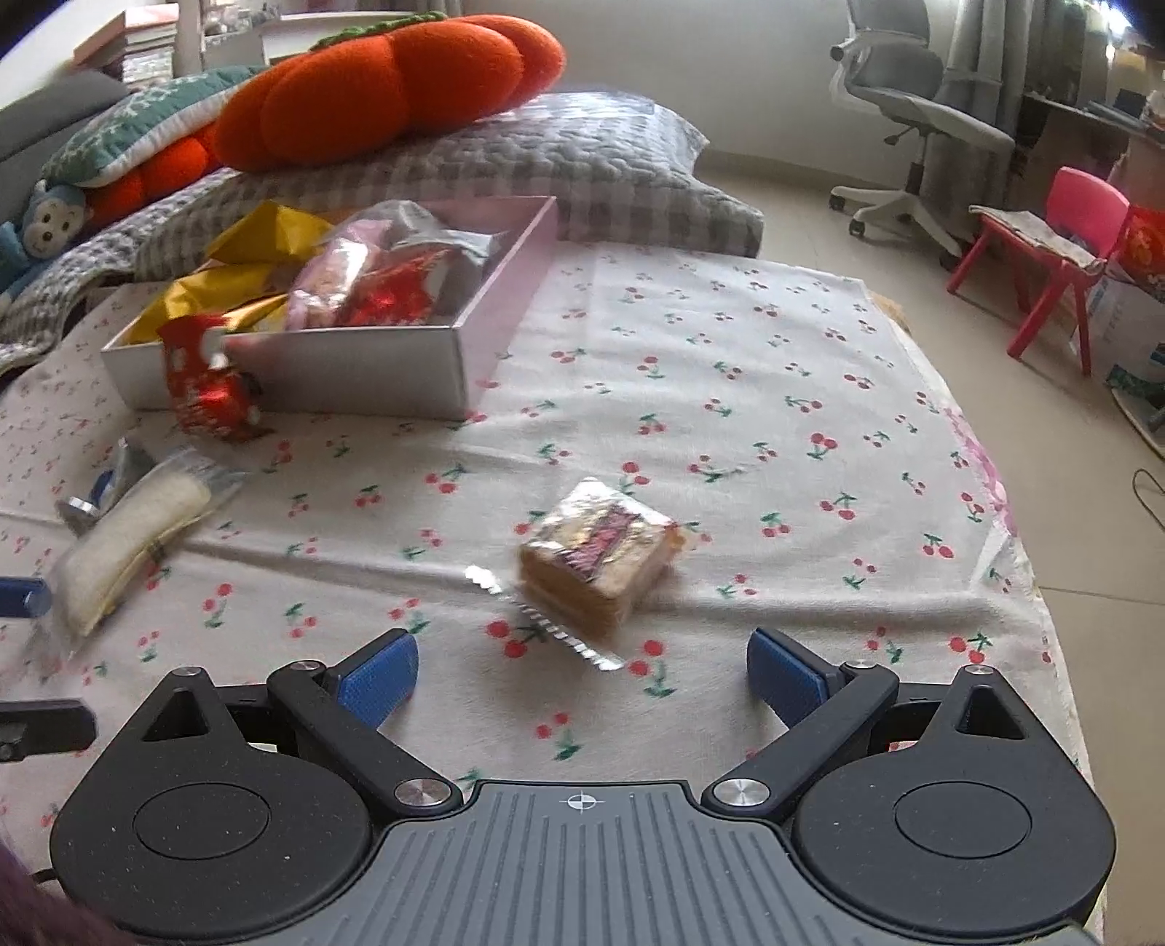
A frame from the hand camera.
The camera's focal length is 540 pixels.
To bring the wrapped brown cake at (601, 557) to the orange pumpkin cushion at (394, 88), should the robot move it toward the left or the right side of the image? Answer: left
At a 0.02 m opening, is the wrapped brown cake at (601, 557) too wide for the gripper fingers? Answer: Yep
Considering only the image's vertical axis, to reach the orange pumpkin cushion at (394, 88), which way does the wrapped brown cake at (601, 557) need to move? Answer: up
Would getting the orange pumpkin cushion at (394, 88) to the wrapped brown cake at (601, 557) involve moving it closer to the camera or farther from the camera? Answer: closer
